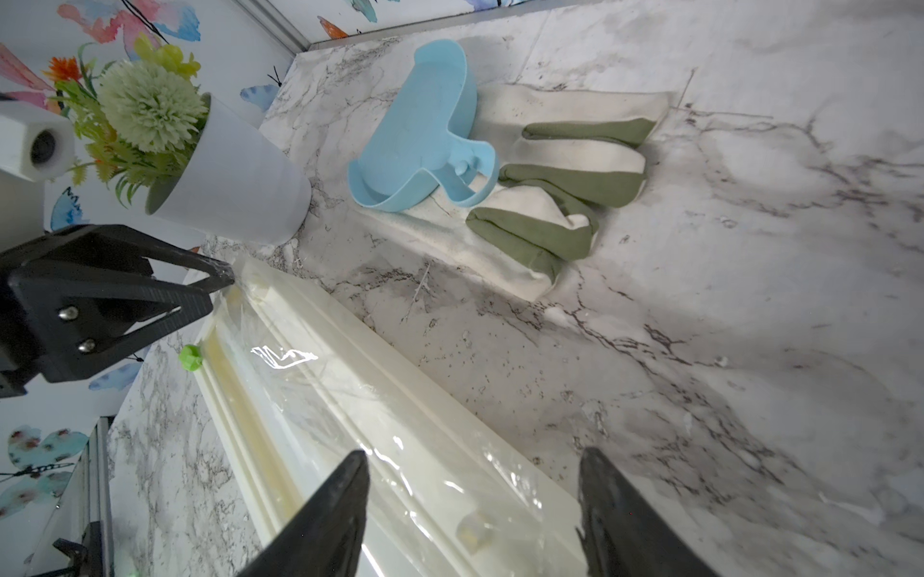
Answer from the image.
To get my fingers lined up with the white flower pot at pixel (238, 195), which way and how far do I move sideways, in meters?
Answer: left: 0.223 m
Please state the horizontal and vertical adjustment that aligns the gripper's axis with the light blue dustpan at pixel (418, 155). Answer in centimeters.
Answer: left: 4.2 cm, up: 5.7 cm
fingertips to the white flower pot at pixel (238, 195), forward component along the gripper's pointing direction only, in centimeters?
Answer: 25.6 cm
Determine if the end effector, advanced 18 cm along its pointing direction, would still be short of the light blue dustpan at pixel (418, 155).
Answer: yes
